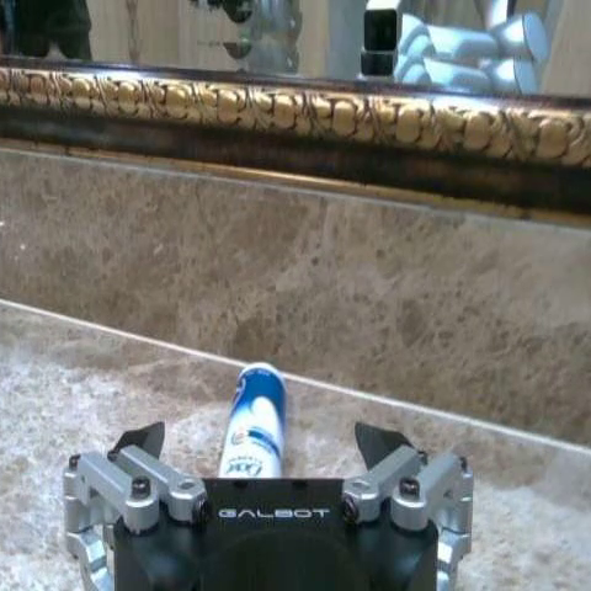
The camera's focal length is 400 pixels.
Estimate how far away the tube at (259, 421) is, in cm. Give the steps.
Real size ≈ 3.7 cm
Edge pixels: (229, 419), (284, 423)
Size in pixels = √((284 − 229)² + (423 − 419)²) = 55 px
Distance = focal length × real size ÷ size in pixels = 400 × 3.7 ÷ 55 = 26.9 cm
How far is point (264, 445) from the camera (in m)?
0.243
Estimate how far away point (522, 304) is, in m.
0.276
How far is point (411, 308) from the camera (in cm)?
30.0
